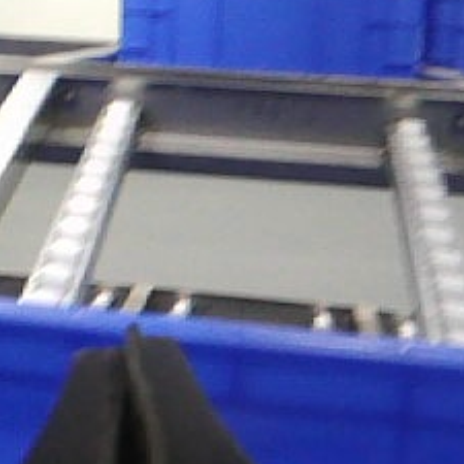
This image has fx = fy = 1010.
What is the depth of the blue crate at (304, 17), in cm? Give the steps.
Physical span ~ 42.9 cm
Opposite edges: (125, 10), (424, 22)
Span in the image = sqrt((424 - 125)**2 + (22 - 10)**2) = 299 px
Distance from the camera = focal length * physical span / span in the image = 1010 * 42.9 / 299 = 144.9 cm
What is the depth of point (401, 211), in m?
0.91
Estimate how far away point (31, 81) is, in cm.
110.6
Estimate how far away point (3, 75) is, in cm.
112.7
